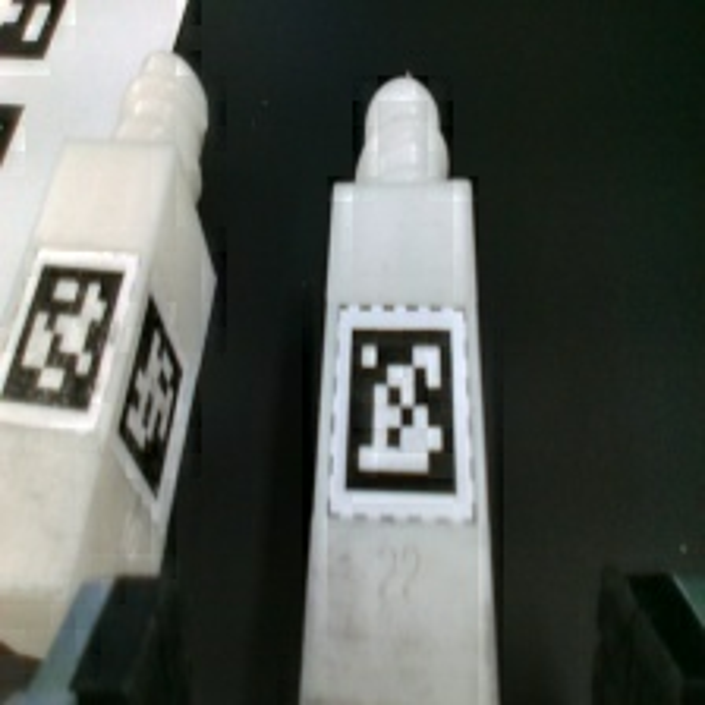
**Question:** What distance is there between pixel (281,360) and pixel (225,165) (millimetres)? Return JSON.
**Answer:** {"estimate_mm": 48}

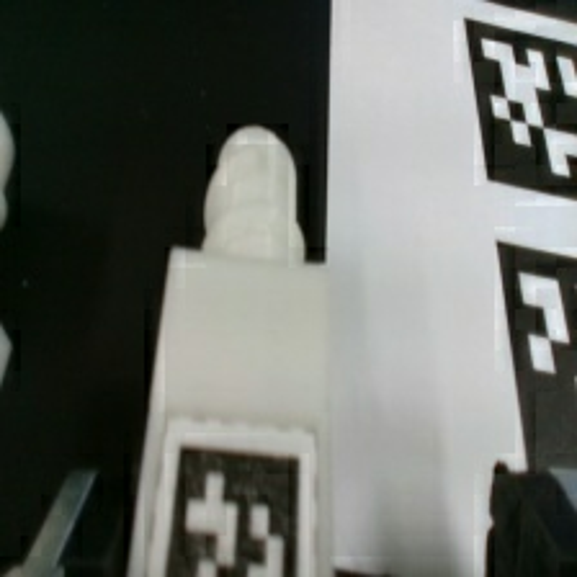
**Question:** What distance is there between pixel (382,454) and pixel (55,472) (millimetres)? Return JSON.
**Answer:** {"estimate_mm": 77}

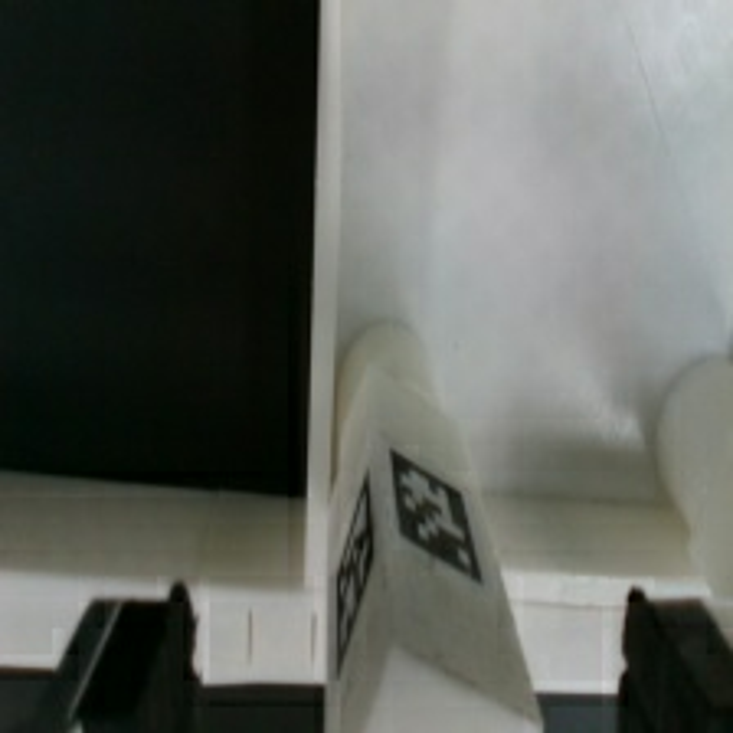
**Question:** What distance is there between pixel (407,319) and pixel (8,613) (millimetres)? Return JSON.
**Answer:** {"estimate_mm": 129}

